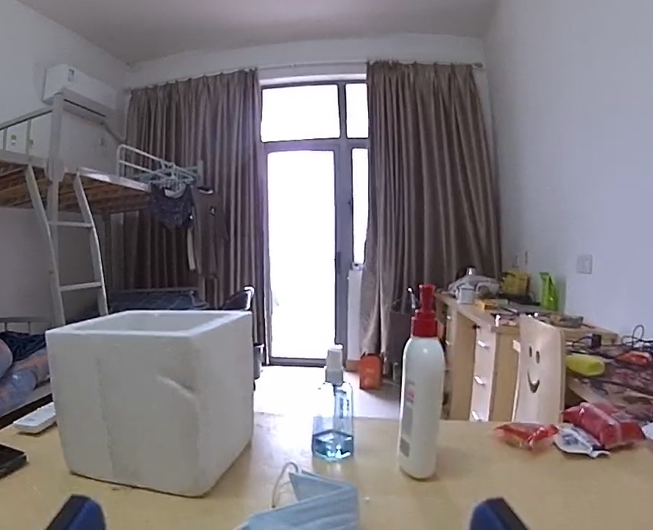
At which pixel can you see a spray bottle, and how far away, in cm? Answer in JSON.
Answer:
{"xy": [332, 411], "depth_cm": 47.9}

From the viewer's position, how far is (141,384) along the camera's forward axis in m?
0.373

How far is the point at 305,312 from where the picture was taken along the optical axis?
398.0 cm

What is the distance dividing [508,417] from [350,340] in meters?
2.343

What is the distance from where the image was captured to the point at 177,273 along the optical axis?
3931 millimetres

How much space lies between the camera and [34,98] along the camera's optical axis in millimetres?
2791

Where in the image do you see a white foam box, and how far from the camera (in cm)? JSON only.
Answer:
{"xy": [149, 400], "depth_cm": 37.3}

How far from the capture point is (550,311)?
228.1 centimetres

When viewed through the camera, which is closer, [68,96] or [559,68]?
[559,68]

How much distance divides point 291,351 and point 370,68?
2655mm

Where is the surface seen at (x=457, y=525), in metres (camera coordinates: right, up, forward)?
(0.120, -0.218, 0.333)

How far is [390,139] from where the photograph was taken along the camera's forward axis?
374.2cm

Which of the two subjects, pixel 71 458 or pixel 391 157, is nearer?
pixel 71 458

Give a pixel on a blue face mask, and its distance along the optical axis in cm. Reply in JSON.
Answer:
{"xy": [299, 525], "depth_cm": 29.6}

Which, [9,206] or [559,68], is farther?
[9,206]

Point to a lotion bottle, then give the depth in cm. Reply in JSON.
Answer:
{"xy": [421, 393], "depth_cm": 42.4}

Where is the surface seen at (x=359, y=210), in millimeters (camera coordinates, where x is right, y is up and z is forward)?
(290, 478, 3943)

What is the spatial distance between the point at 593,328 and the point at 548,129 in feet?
4.275

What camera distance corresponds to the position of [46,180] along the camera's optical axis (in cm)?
191.6

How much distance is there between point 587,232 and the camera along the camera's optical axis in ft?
6.305

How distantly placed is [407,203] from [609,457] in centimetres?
333.7
